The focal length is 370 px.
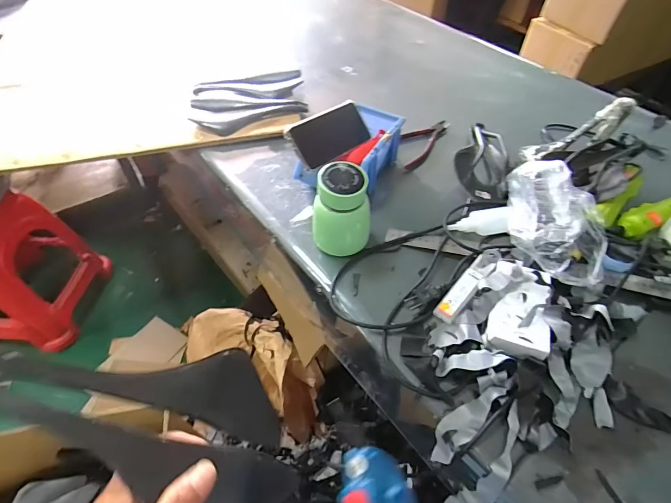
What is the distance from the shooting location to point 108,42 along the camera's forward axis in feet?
3.92

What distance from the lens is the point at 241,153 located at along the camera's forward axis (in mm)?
707

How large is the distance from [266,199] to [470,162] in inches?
13.74

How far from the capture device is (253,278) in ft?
4.45

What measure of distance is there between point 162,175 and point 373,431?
4.828ft

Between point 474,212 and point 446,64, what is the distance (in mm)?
644

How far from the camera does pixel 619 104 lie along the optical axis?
2.150 ft

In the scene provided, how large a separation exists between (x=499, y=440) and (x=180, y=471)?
318 millimetres

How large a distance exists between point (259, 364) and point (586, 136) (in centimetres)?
94.2

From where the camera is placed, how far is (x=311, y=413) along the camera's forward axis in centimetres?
103.8

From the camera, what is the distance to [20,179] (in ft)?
5.45

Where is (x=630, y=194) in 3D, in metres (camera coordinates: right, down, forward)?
(0.448, -0.086, 0.569)

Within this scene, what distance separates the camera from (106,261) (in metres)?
1.55

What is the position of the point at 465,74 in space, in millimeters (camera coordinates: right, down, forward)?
(347, -471, 999)

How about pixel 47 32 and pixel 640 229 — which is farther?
pixel 47 32

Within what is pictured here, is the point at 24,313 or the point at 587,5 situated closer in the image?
the point at 24,313

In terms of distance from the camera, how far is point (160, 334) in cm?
135.5

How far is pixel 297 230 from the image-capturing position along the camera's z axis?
58.3 cm

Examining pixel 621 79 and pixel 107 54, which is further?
pixel 621 79

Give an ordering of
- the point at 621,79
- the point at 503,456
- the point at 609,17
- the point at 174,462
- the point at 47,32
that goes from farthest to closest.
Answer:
the point at 621,79, the point at 609,17, the point at 47,32, the point at 503,456, the point at 174,462

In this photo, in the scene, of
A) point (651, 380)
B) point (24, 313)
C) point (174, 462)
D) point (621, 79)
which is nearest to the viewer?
point (174, 462)

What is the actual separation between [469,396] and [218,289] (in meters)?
1.21

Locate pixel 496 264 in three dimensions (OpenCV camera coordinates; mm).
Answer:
(219, 18, 512)
